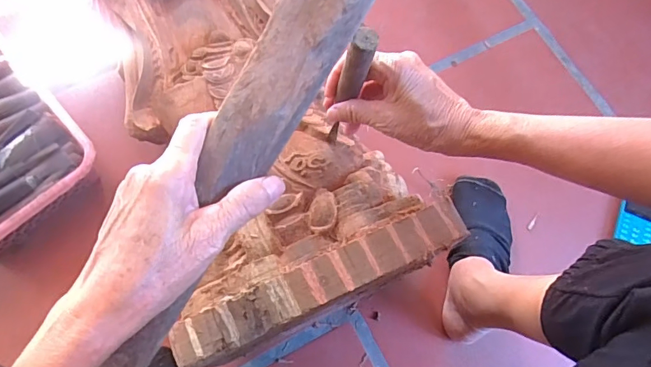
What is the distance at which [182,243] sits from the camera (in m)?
0.240

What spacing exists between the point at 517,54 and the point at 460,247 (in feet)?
1.210

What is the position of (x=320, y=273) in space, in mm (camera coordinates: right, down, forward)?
(-5, 83, 409)

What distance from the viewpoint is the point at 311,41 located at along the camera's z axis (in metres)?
0.270

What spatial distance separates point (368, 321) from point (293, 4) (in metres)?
0.458

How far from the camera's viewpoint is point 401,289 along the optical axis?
617 millimetres

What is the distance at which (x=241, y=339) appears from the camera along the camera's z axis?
0.399 metres

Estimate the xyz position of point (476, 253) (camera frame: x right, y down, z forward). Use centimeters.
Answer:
(19.8, 9.2, 57.9)

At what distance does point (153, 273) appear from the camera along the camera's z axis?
0.759 feet

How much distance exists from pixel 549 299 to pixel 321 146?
0.260 metres

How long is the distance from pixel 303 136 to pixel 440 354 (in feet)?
1.158

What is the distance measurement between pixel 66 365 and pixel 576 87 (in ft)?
2.588

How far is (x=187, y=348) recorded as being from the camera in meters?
0.387

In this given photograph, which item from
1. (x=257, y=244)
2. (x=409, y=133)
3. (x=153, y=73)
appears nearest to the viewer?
(x=409, y=133)

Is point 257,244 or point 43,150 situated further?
point 43,150

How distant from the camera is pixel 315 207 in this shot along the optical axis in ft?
1.444

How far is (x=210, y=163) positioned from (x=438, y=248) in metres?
0.241

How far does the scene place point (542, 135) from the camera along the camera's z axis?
309 millimetres

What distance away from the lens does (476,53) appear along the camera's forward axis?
74.8cm

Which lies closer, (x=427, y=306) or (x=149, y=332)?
(x=149, y=332)

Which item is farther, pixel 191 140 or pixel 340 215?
pixel 340 215

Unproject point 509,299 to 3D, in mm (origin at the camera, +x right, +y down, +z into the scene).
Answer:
(192, 121, 460)

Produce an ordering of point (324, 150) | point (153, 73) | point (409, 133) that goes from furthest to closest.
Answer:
point (153, 73) → point (324, 150) → point (409, 133)
